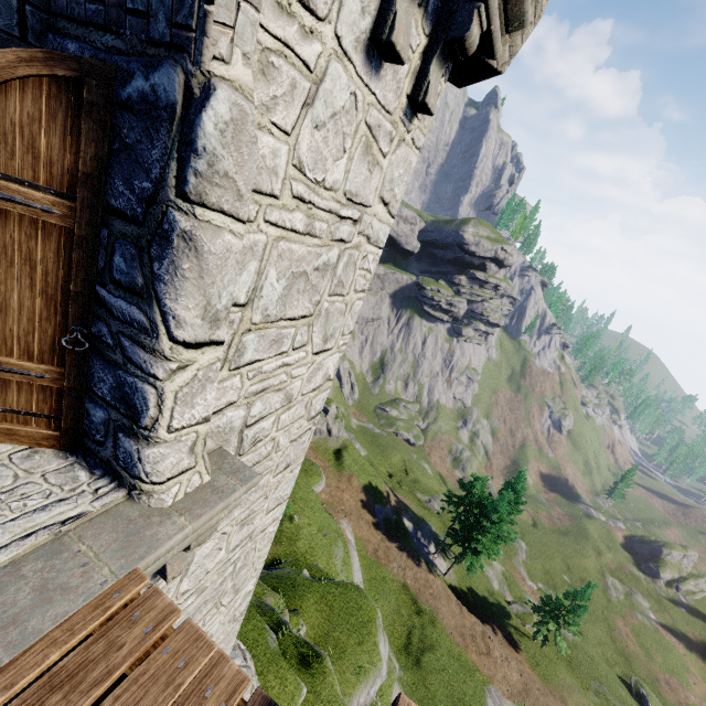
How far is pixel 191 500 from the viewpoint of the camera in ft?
9.14

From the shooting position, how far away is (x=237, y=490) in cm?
303

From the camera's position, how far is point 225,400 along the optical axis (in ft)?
10.5

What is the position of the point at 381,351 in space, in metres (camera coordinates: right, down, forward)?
(6.31, -0.37, 79.12)

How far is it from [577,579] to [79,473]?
7556 cm

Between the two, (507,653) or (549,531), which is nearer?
(507,653)

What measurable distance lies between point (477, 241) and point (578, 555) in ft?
205

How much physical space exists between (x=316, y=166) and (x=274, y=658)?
15.8m

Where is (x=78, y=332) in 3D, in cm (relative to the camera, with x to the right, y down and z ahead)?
(-184, -14, 238)

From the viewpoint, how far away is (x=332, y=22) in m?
2.27

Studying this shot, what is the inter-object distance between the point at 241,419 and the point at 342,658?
18422 millimetres

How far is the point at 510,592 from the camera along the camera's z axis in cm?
4644

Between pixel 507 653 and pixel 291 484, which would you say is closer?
pixel 291 484

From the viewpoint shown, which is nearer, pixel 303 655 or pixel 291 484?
pixel 291 484

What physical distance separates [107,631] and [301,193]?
304cm

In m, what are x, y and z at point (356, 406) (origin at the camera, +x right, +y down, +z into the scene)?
(0.79, 10.95, 72.25)

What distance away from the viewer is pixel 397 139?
3.70m

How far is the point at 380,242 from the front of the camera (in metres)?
4.54

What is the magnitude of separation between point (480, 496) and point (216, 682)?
39766mm

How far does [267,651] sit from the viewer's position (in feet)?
41.3

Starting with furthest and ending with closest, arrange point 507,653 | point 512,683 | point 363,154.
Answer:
point 507,653 > point 512,683 > point 363,154

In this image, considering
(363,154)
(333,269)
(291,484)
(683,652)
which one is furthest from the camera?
(683,652)

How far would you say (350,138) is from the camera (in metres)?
2.99
